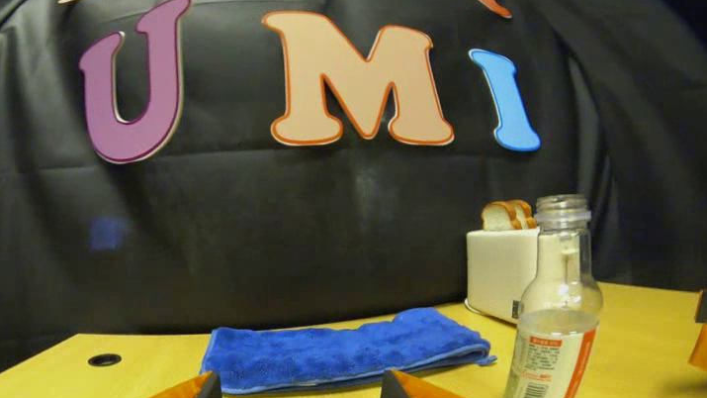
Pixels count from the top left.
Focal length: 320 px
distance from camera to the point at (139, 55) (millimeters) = 403
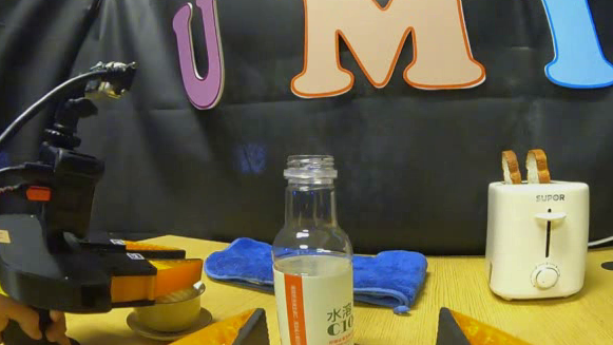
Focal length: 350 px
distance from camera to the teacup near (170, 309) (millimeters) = 295
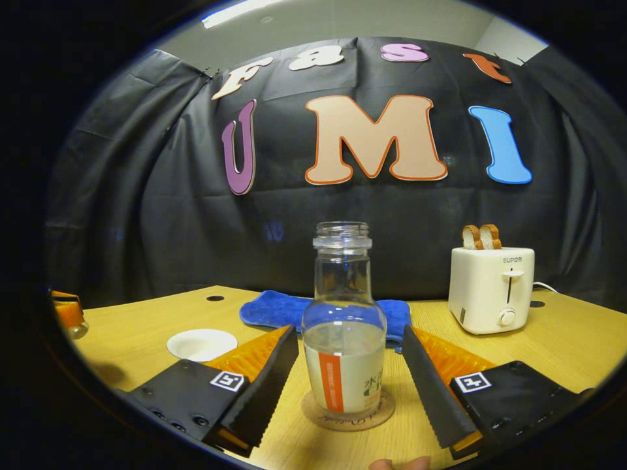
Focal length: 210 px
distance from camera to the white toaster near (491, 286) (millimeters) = 228
